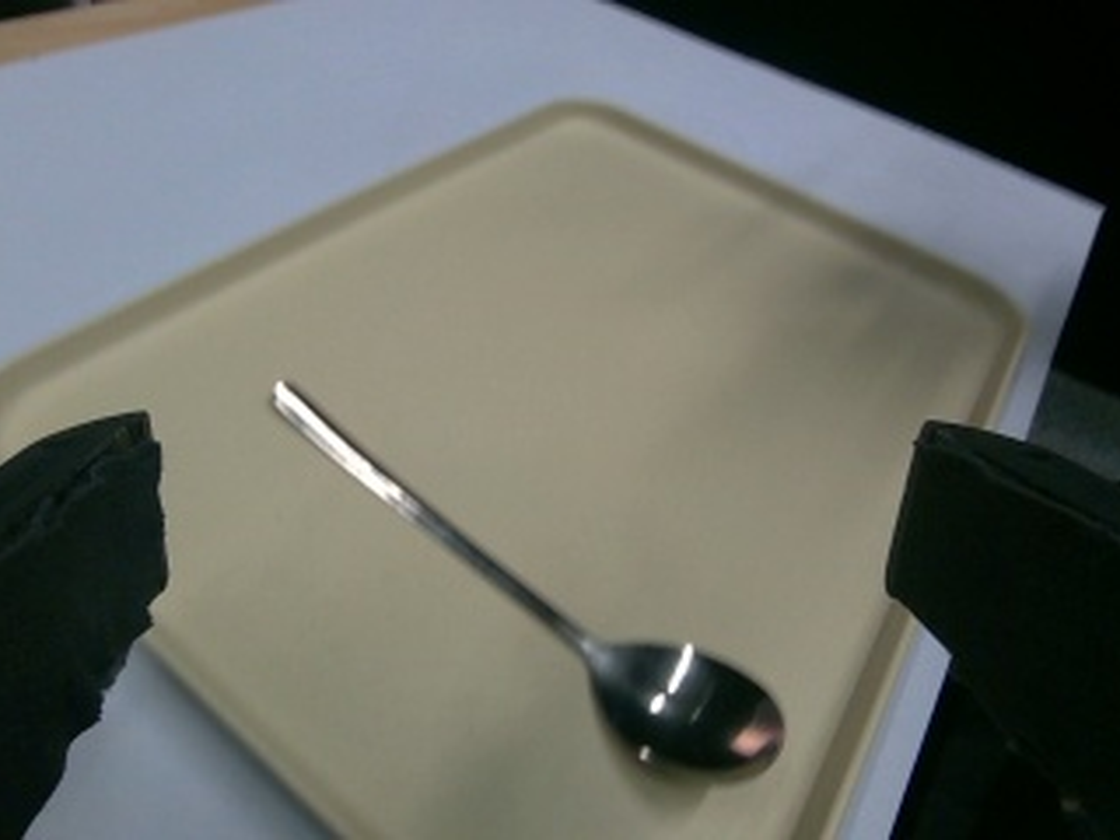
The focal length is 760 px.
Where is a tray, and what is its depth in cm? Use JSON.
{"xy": [691, 316], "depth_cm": 33.0}
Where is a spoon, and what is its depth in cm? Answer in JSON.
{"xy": [502, 586], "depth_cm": 22.4}
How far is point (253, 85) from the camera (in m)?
0.422
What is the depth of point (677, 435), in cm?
27.9
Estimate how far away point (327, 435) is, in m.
0.254
